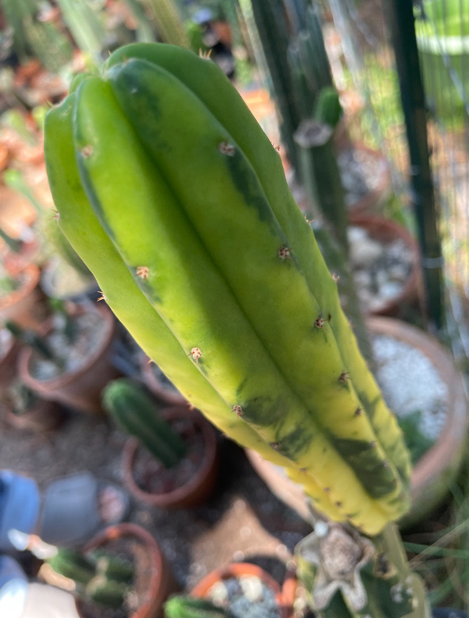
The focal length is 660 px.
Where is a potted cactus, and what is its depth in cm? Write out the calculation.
Pixel: (163, 447)
Opposite edges: (114, 380), (201, 502)
Span in the image = √((201 − 114)² + (502 − 380)²) = 150 px
Actual span ≈ 21.0 cm
Distance = focal length × actual span ÷ span in the image = 660 × 21.0 ÷ 150 = 92.4 cm
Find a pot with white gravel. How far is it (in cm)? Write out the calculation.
Pixel: (384, 266)
Opposite edges: (368, 215), (399, 315)
Span in the image = √((399 − 368)² + (315 − 215)²) = 105 px
Actual span ≈ 16.4 cm
Distance = focal length × actual span ÷ span in the image = 660 × 16.4 ÷ 105 = 103.1 cm
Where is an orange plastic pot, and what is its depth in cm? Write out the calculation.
Pixel: (195, 482)
Opposite edges: (146, 503), (213, 427)
Span in the image = √((213 − 146)² + (503 − 427)²) = 101 px
Actual span ≈ 14.1 cm
Distance = focal length × actual span ÷ span in the image = 660 × 14.1 ÷ 101 = 92.1 cm
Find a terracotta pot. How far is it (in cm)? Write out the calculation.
Pixel: (79, 379)
Opposite edges: (40, 394), (111, 353)
Span in the image = √((111 − 40)² + (394 − 353)²) = 82 px
Actual span ≈ 13.4 cm
Distance = focal length × actual span ÷ span in the image = 660 × 13.4 ÷ 82 = 107.9 cm
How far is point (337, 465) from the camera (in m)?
0.540
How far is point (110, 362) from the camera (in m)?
1.084
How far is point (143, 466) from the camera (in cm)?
94.9
